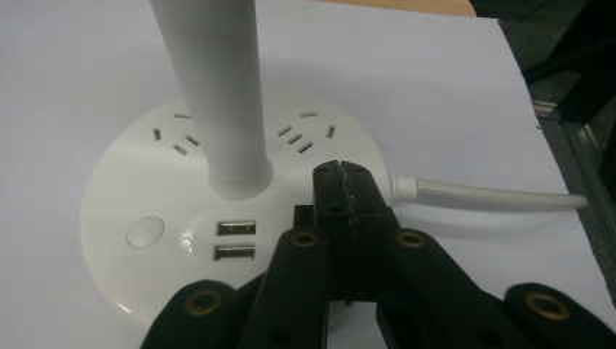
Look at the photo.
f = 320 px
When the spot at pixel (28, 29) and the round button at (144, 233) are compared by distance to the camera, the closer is the round button at (144, 233).
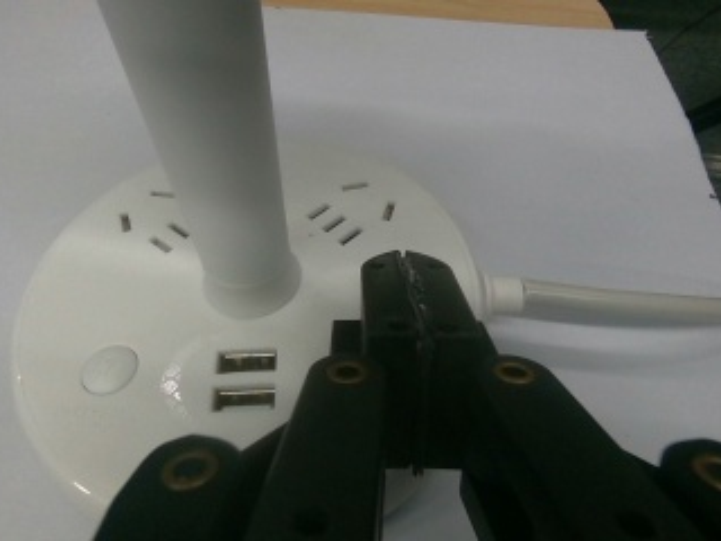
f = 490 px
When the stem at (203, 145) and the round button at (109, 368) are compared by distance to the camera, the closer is the stem.
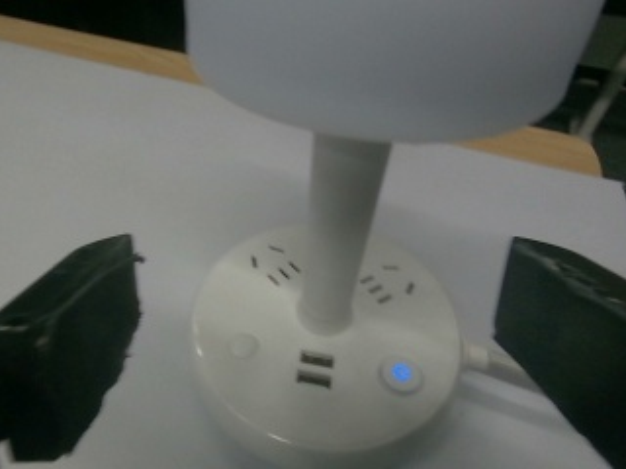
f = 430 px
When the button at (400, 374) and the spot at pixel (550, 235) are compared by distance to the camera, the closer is the button at (400, 374).
